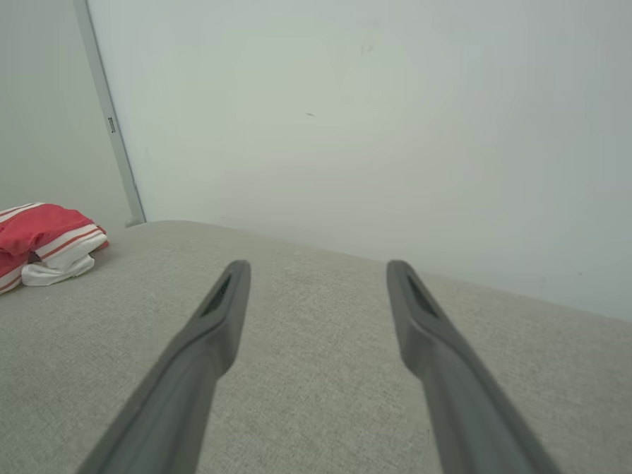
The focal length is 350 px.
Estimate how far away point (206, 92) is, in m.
0.697
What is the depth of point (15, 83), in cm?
70.7
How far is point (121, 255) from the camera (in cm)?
47.2
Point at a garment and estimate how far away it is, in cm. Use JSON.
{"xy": [17, 248], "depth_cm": 37.6}
